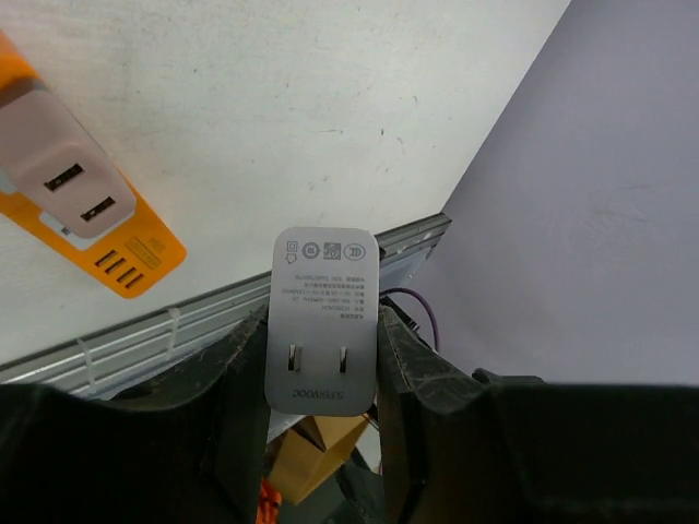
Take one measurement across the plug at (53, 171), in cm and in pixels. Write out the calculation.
True span ~ 2.8 cm
Opposite edges: (25, 196), (91, 138)
Span in pixels = sqrt((91 - 25)**2 + (196 - 138)**2) = 88 px
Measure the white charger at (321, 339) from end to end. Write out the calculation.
True span ~ 5.5 cm
Opposite edges: (319, 414), (326, 228)
Span in pixels = sqrt((326 - 319)**2 + (414 - 228)**2) = 186 px
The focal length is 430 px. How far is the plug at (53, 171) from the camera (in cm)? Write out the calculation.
Depth = focal length * true span / span in pixels = 430 * 2.8 / 88 = 13.7 cm
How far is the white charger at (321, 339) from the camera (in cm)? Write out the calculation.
Depth = focal length * true span / span in pixels = 430 * 5.5 / 186 = 12.7 cm
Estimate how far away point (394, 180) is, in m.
0.500
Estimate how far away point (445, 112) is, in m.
0.472
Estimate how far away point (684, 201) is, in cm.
53.1
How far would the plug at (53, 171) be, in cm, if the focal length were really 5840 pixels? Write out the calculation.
Depth = focal length * true span / span in pixels = 5840 * 2.8 / 88 = 185.8 cm
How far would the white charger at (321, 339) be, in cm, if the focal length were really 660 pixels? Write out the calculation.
Depth = focal length * true span / span in pixels = 660 * 5.5 / 186 = 19.5 cm
